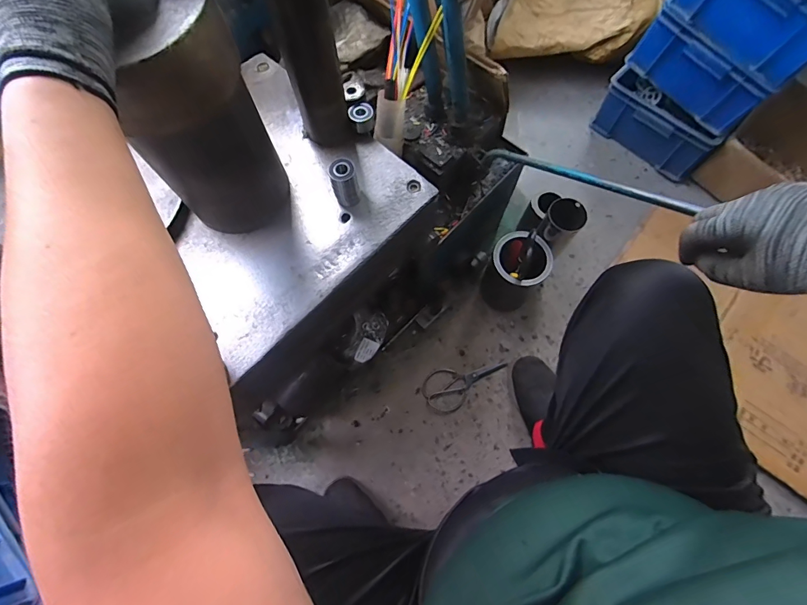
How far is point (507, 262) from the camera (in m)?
0.828
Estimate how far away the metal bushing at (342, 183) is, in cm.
51.8
